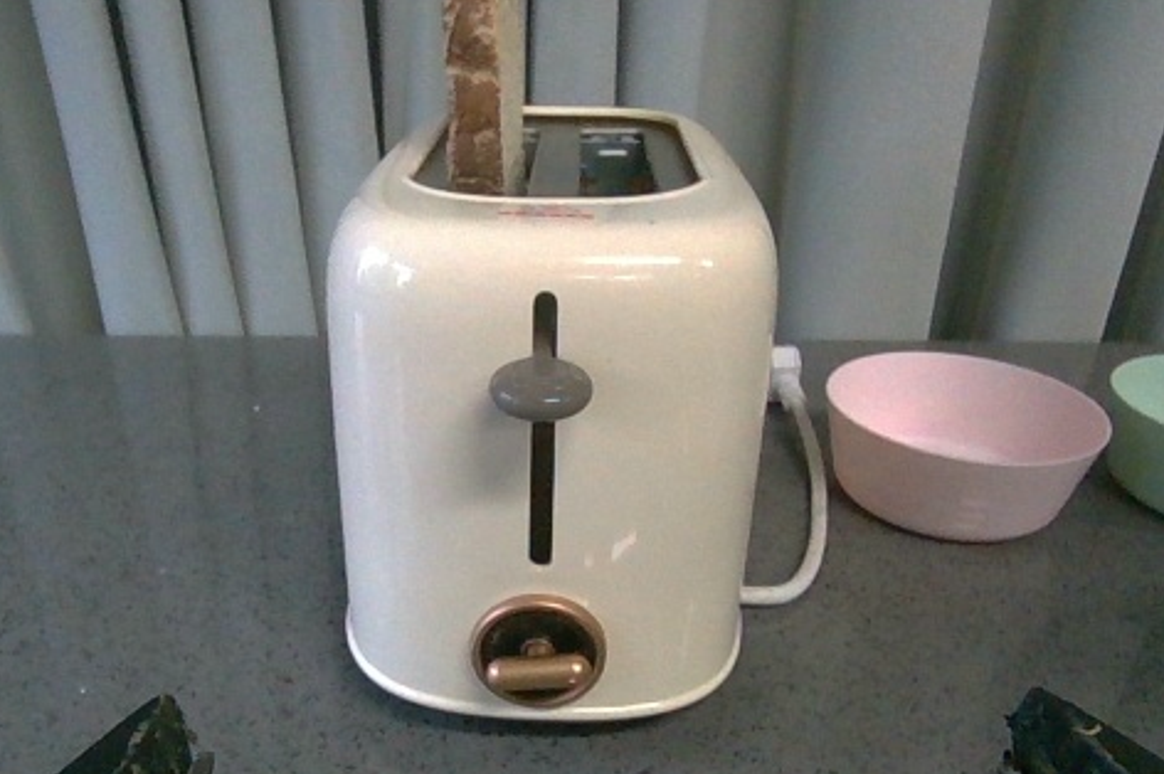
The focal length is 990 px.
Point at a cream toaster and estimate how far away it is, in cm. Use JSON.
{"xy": [553, 351], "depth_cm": 24.4}
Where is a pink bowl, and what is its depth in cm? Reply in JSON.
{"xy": [997, 437], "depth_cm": 46.5}
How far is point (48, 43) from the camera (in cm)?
54.0
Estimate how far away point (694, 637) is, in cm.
29.4
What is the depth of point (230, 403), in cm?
54.0
